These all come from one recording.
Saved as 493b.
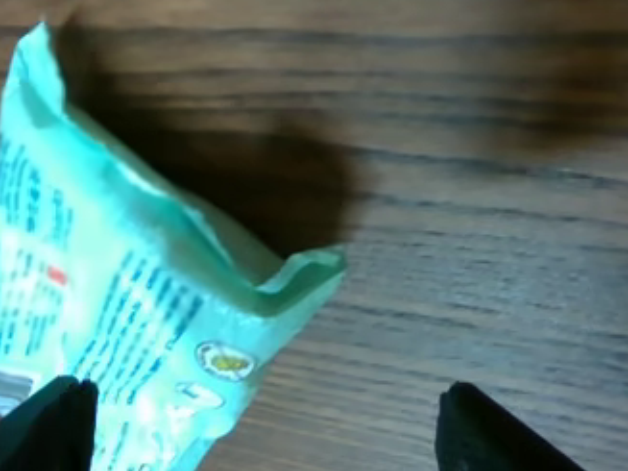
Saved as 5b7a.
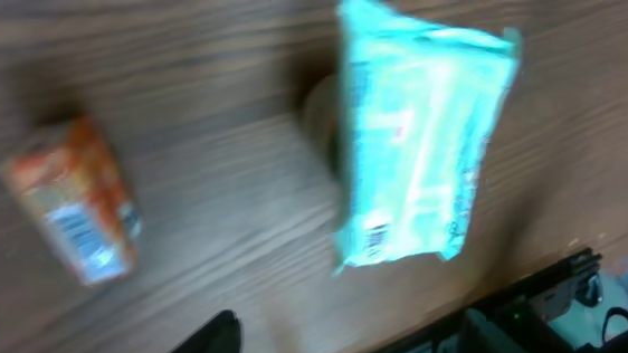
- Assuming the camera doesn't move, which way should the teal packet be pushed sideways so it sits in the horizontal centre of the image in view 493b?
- right
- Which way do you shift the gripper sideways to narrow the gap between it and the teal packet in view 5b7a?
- right
